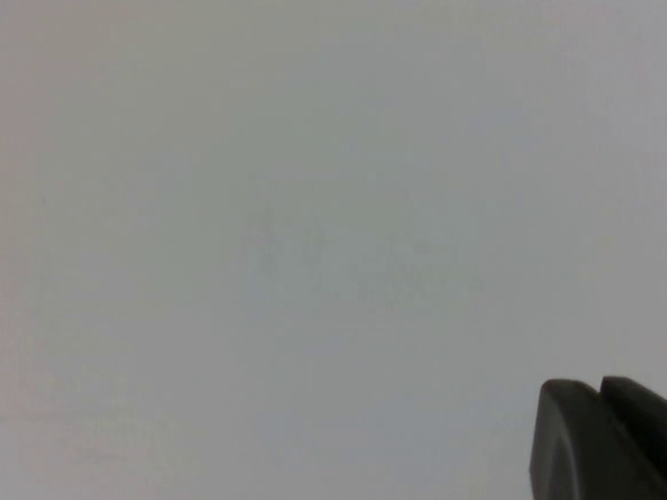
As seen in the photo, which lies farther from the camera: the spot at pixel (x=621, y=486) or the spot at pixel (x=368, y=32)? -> The spot at pixel (x=368, y=32).
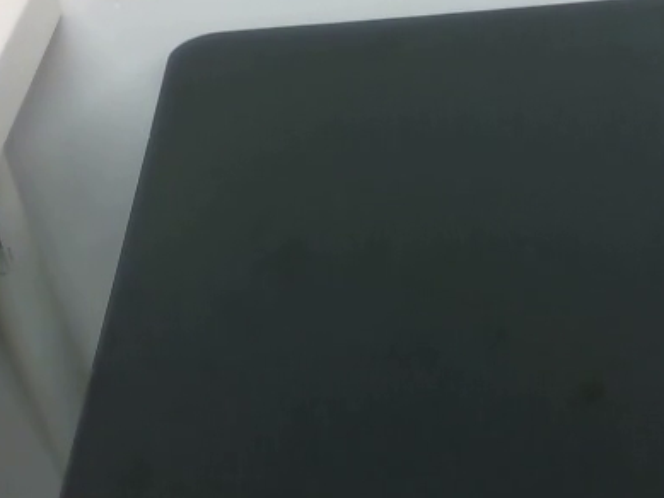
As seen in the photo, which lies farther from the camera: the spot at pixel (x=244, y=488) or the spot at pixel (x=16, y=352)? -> The spot at pixel (x=16, y=352).
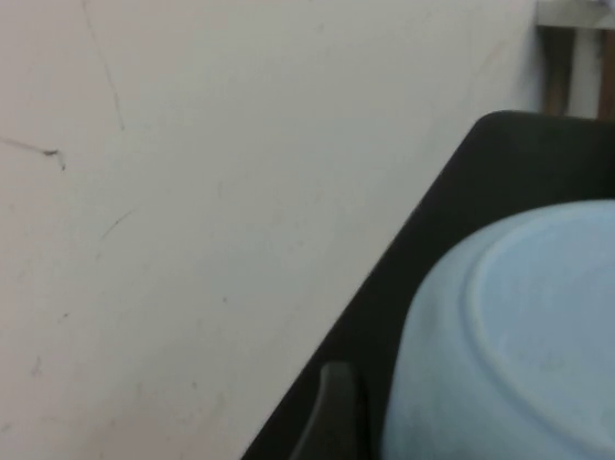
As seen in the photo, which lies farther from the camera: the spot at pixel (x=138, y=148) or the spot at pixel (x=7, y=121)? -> The spot at pixel (x=138, y=148).
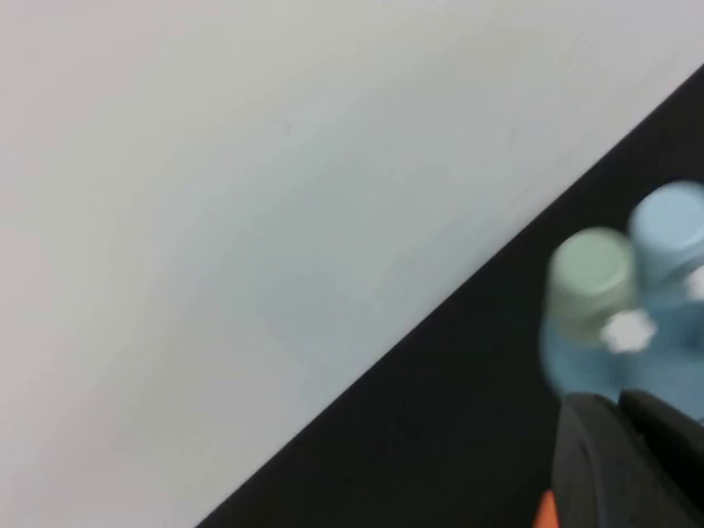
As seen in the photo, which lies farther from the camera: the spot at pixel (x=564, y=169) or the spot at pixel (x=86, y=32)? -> The spot at pixel (x=564, y=169).
